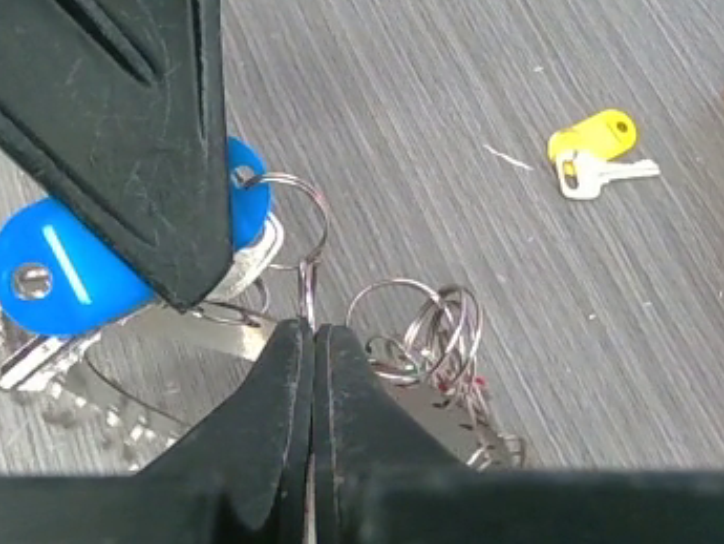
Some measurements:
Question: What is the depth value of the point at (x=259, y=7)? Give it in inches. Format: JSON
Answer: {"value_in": 16.0}

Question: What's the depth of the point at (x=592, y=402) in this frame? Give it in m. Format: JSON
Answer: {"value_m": 0.350}

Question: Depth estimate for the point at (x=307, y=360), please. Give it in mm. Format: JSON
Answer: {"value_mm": 124}

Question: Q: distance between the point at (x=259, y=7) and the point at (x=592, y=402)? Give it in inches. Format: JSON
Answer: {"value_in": 9.6}

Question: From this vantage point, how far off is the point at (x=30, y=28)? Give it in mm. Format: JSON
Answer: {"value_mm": 119}

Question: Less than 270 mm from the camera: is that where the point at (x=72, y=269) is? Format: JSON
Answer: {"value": true}

